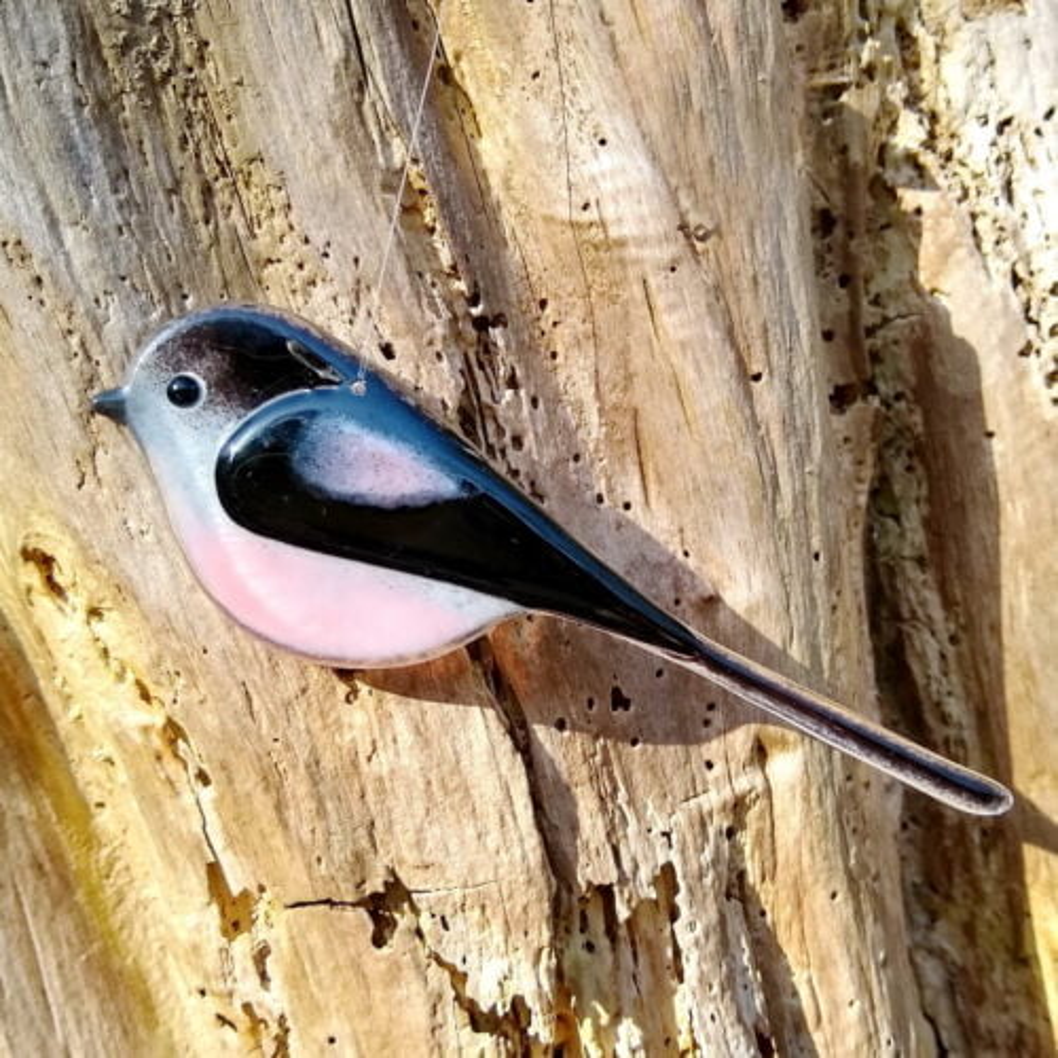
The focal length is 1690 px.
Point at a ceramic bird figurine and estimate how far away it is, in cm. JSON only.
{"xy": [398, 523], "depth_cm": 24.0}
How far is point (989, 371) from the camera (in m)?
0.285
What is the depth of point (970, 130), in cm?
28.6
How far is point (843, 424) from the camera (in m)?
0.287
